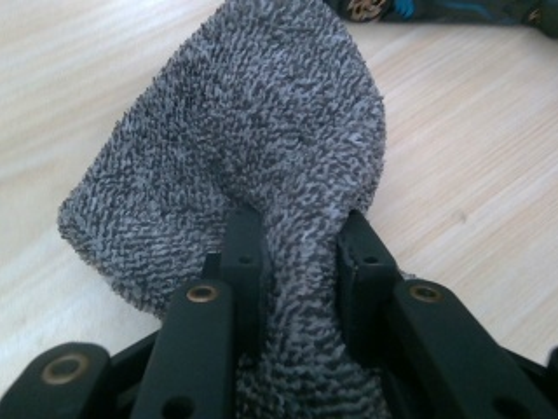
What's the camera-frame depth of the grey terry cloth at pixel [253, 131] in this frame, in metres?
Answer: Approximately 0.10 m.
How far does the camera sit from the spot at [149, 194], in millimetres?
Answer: Approximately 102 mm.
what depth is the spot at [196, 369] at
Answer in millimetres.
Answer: Approximately 52 mm.
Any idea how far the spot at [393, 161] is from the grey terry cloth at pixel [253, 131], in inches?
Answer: Approximately 3 in.
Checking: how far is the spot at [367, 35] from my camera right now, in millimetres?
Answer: Approximately 183 mm.
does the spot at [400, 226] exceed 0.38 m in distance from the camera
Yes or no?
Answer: No.
